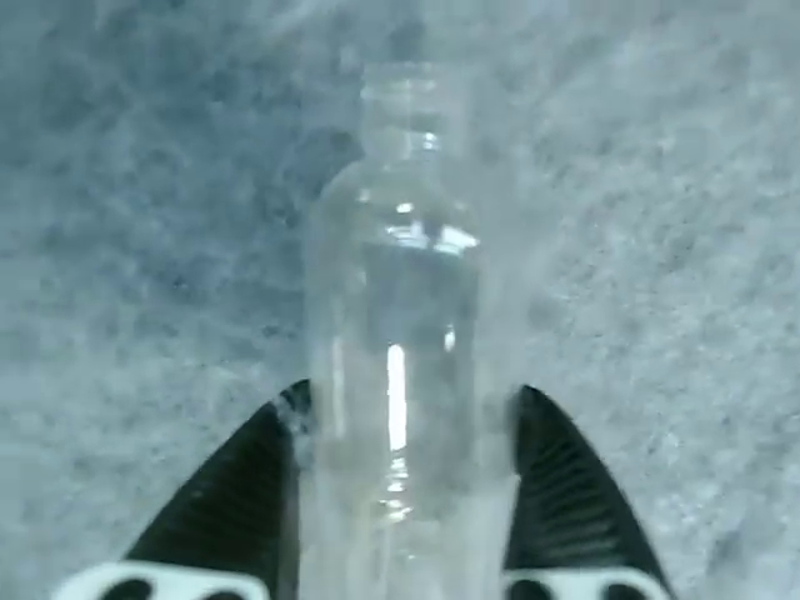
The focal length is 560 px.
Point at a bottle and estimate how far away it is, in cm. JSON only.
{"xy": [393, 243], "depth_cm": 10.2}
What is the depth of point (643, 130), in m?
0.105
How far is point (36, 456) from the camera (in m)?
0.125
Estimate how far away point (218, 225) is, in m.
0.108
